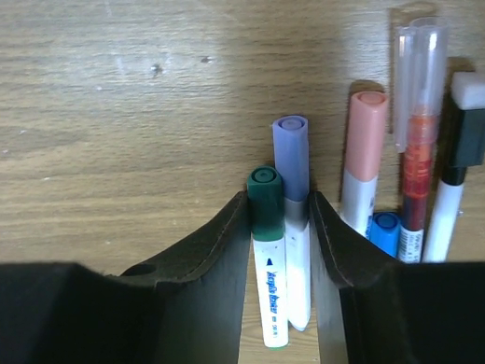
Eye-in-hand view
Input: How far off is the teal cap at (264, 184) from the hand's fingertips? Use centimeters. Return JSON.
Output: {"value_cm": 2.1}
